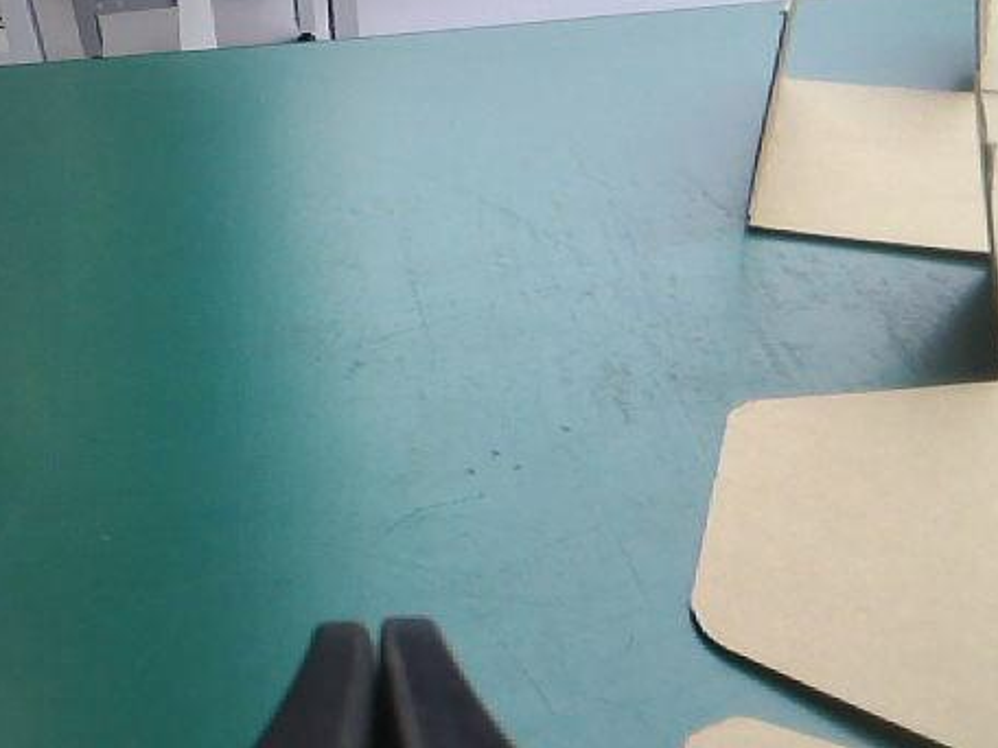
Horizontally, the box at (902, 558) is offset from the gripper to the right.
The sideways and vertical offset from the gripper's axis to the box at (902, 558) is 6.7 in to the right and 3.7 in down.
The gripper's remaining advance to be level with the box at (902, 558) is 8.1 in.
